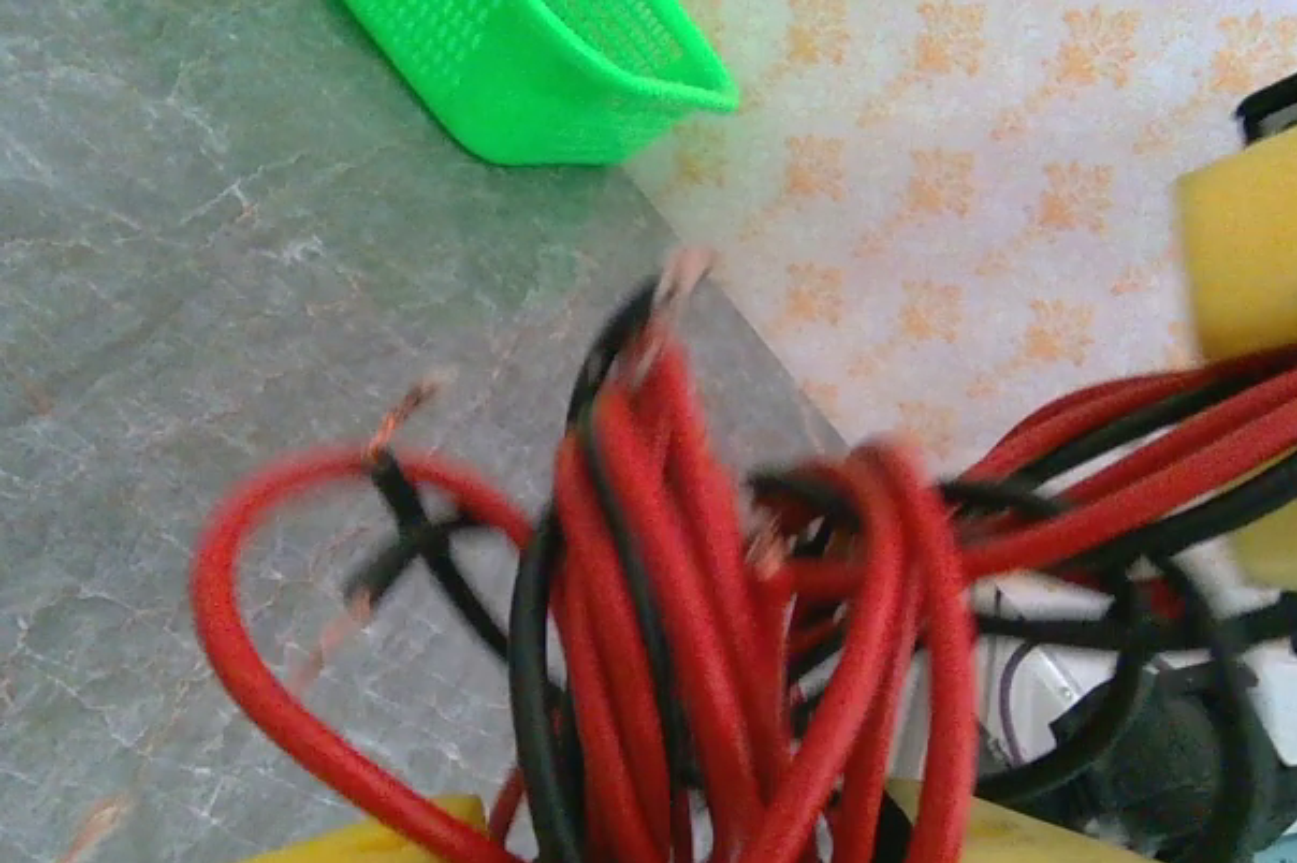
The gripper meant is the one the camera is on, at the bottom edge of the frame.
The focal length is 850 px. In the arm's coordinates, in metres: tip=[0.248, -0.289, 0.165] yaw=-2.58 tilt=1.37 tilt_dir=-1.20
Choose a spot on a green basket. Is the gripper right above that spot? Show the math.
Green basket: pixel (537, 76)
Spot straight below the gripper: below the image
Error right in the image: about -0.038 m
Error up in the image: about 0.413 m
Image right, in the arm's axes = (cos(yaw), sin(yaw)) = (cos(-2.58), sin(-2.58)) = (-0.846, -0.533)
Image up, in the arm's axes = (-sin(yaw), cos(yaw)) = (0.533, -0.846)
Move = error right * image right + error up * image up = -0.038 * (-0.846, -0.533) + 0.413 * (0.533, -0.846) = (0.252, -0.329) m
Target = tip + move = (0.248, -0.289) + (0.252, -0.329) = (0.500, -0.618) m
Length of the move = sqrt(0.252^2 + (-0.329)^2) = 0.414 m
Lined up (within 0.02 m)? 0.414 >= 0.02, so no
